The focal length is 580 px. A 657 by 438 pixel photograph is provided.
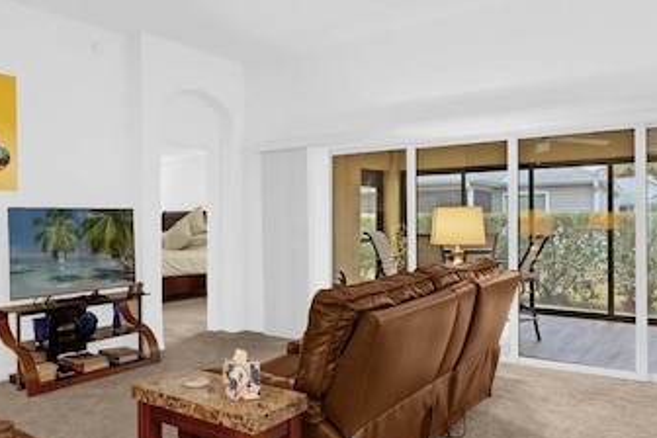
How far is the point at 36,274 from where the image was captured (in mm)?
4144

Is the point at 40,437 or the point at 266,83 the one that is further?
the point at 266,83

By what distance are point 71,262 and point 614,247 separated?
439cm

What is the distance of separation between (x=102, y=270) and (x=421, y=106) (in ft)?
10.4

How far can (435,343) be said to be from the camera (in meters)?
2.67

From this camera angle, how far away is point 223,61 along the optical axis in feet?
20.0

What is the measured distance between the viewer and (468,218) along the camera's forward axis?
14.6 ft

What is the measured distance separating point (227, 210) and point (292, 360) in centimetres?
356

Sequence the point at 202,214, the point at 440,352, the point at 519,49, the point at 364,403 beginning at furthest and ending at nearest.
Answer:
the point at 202,214 → the point at 519,49 → the point at 440,352 → the point at 364,403

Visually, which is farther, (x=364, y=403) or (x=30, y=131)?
(x=30, y=131)

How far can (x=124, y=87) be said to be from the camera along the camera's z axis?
5.17 m

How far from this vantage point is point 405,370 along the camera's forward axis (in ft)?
8.10

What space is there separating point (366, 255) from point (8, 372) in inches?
138

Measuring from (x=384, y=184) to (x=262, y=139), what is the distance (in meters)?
1.40

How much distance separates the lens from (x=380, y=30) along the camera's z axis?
5.51 m

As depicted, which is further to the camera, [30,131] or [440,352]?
[30,131]

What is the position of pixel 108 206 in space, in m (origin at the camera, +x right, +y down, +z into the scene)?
(-1.99, -0.12, 4.94)

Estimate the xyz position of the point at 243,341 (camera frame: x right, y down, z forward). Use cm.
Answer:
(-89, 125, 582)

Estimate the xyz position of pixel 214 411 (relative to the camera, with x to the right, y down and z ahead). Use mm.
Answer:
(-384, 639, 1865)

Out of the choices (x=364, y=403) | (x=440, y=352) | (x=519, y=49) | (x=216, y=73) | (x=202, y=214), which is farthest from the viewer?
(x=202, y=214)

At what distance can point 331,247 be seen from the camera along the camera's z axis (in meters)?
6.21

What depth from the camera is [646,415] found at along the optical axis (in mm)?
3963

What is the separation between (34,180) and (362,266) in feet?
10.8
